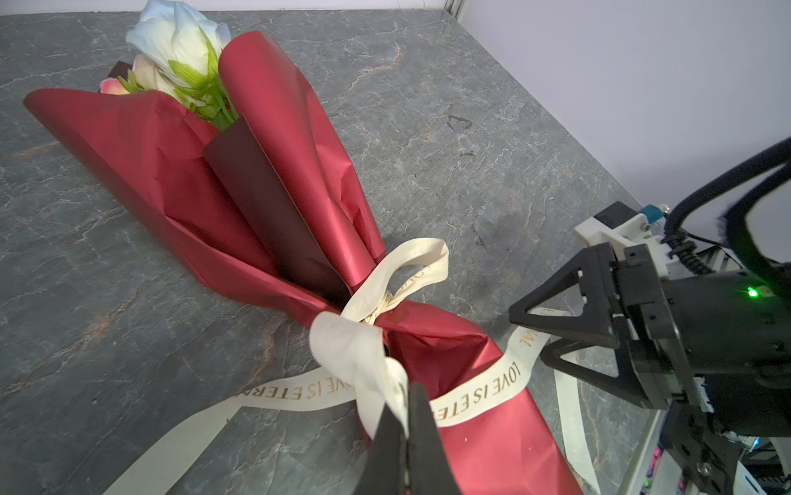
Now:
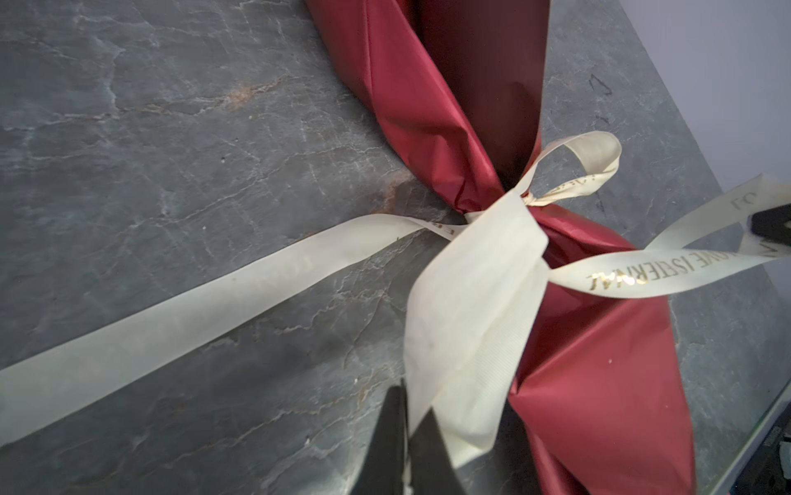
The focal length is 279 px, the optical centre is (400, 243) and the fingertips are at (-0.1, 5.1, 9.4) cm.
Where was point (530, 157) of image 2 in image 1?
[349, 296]
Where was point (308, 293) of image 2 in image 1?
[204, 489]
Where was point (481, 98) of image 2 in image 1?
[299, 265]
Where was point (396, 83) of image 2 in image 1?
[225, 281]
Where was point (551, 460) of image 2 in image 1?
out of view
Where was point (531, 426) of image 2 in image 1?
out of view
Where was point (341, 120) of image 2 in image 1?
[206, 297]
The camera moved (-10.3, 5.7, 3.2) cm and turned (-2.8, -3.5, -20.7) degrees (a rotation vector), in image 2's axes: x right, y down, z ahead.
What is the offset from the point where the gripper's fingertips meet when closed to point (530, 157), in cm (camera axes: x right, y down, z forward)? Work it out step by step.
Same point in image 1: (349, 296)
Lens distortion: small
Corrected for the turn = (349, 296) rotated by (2.8, 3.5, 20.7) degrees = (354, 264)
Disparity in x = 354 - 530 = -176 px
Pixels from centre = 354 - 400 = -46 px
Depth = (focal length * move right - pixels from centre * move ahead) / disparity = (279 * (-10.3) - (-46) * 3.2) / (-176) = (-2873.7 - (-147.2)) / (-176) = -2726.5 / (-176) = 15.5 cm
Right of the camera ~ 7.2 cm
Down from the camera ~ -4.4 cm
Offset = (right, down, depth) - fingertips = (7.2, -4.4, 15.5) - (-0.1, 5.1, 9.4) = (7.3, -9.5, 6.1) cm
Between the fingers? no
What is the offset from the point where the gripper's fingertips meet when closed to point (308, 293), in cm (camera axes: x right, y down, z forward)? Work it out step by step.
Same point in image 1: (204, 489)
Lens distortion: small
Corrected for the turn = (204, 489) rotated by (2.8, 3.5, 20.7) degrees = (169, 381)
Disparity in x = 169 - 308 = -139 px
Pixels from centre = 169 - 400 = -231 px
Depth = (focal length * move right - pixels from centre * move ahead) / disparity = (279 * (-10.3) - (-231) * 3.2) / (-139) = (-2873.7 - (-739.2)) / (-139) = -2134.5 / (-139) = 15.4 cm
Right of the camera ~ -5.1 cm
Down from the camera ~ 2.6 cm
Offset = (right, down, depth) - fingertips = (-5.1, 2.6, 15.4) - (-0.1, 5.1, 9.4) = (-5.0, -2.5, 6.0) cm
Between the fingers? no
